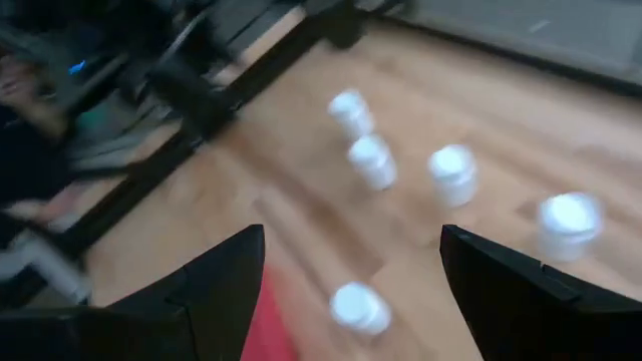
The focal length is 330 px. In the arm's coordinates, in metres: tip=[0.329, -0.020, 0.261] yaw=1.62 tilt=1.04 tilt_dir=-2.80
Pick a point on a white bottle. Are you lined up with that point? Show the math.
White bottle: at (359, 309)
Where the gripper would land if it went straight down: (465, 347)
Error right in the image ≈ -0.077 m
Error up in the image ≈ 0.029 m
Image right, in the arm's axes = (cos(yaw), sin(yaw)) = (cos(1.62), sin(1.62)) = (-0.049, 0.999)
Image up, in the arm's axes = (-sin(yaw), cos(yaw)) = (-0.999, -0.049)
Move = error right · image right + error up · image up = -0.077 · (-0.049, 0.999) + 0.029 · (-0.999, -0.049) = (-0.025, -0.078) m
Goal = tip + move = (0.329, -0.020) + (-0.025, -0.078) = (0.304, -0.098) m
Length of the move = √((-0.025)² + (-0.078)²) = 0.082 m
Lined up (within 0.02 m)? 0.082 ≥ 0.02, so no
